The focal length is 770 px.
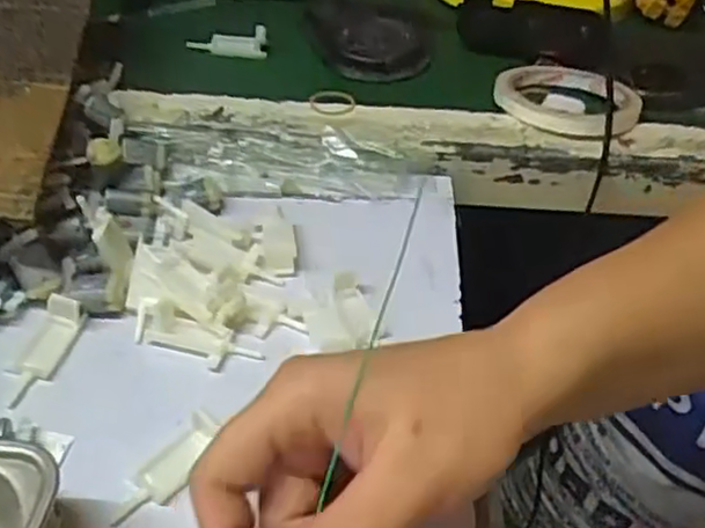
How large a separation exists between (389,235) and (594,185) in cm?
15.1

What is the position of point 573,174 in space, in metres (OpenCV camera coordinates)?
(0.144, -0.058, 0.504)

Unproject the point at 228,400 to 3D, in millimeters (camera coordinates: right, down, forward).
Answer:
(-59, 65, 370)

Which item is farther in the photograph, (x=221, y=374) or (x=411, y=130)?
(x=411, y=130)

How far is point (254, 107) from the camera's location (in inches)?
20.15

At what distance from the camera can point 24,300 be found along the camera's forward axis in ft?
1.312

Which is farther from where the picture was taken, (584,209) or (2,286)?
(584,209)

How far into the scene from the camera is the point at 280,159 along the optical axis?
0.486 meters

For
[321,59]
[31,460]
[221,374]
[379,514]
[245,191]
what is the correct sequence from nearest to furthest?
1. [379,514]
2. [31,460]
3. [221,374]
4. [245,191]
5. [321,59]

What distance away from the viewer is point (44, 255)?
0.396 m

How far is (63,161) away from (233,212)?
0.099 metres

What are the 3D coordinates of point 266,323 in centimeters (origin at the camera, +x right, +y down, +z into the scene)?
(-4.5, 3.1, 40.2)

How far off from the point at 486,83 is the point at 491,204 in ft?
0.370

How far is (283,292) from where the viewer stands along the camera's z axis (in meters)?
0.419

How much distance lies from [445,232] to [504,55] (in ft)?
0.756

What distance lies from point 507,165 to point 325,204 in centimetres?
12.3

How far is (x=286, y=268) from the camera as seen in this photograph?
42.5 cm

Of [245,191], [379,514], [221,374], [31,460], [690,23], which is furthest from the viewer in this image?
[690,23]

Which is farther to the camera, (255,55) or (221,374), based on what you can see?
(255,55)

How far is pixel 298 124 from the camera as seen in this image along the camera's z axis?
0.501 meters

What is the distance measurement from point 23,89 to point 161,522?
0.832ft

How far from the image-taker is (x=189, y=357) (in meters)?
0.385

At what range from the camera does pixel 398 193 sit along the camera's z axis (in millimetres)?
480
